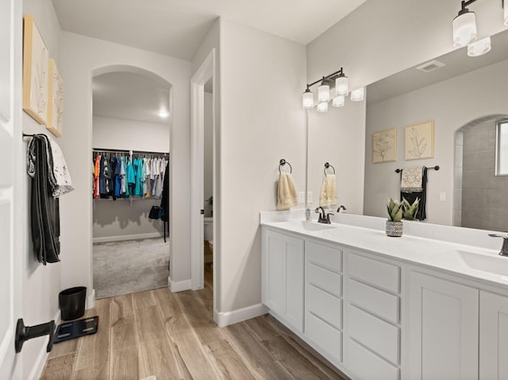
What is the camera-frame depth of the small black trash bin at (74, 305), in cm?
260.9
